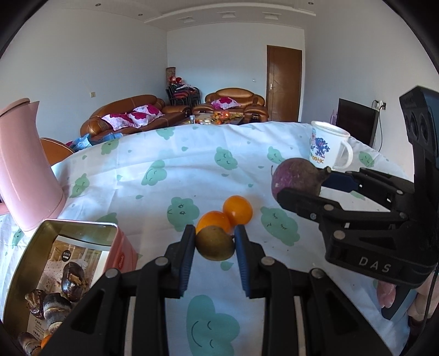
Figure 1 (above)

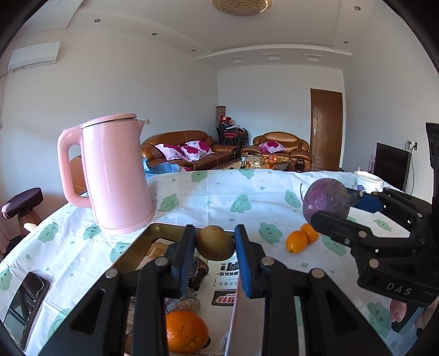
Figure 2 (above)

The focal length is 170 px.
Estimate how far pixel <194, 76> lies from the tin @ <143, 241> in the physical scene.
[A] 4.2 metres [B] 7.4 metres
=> [A] 4.2 metres
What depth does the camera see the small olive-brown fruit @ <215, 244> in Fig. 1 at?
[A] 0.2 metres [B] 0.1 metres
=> [B] 0.1 metres
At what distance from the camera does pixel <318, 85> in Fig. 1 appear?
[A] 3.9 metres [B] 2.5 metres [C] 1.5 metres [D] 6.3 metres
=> [B] 2.5 metres
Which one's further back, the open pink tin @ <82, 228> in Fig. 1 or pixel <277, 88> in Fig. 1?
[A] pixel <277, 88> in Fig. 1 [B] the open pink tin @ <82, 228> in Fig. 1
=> [A] pixel <277, 88> in Fig. 1
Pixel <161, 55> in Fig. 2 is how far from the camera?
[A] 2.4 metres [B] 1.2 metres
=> [A] 2.4 metres
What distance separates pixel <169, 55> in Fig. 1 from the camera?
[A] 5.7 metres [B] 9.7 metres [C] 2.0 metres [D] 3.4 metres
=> [D] 3.4 metres
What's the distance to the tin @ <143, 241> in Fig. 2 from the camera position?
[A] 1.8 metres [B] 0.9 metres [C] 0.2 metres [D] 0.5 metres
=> [C] 0.2 metres
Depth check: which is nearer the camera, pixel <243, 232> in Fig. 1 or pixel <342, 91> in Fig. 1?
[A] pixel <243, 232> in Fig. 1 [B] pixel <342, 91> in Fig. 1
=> [A] pixel <243, 232> in Fig. 1
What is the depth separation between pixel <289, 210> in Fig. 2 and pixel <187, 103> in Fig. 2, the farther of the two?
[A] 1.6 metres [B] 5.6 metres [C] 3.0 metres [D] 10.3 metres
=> [C] 3.0 metres
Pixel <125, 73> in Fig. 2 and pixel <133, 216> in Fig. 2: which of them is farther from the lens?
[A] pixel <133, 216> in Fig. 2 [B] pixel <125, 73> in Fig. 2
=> [B] pixel <125, 73> in Fig. 2
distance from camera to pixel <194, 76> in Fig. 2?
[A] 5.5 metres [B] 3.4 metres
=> [B] 3.4 metres
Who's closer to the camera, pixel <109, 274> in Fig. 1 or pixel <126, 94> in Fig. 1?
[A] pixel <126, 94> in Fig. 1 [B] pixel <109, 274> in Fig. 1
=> [B] pixel <109, 274> in Fig. 1
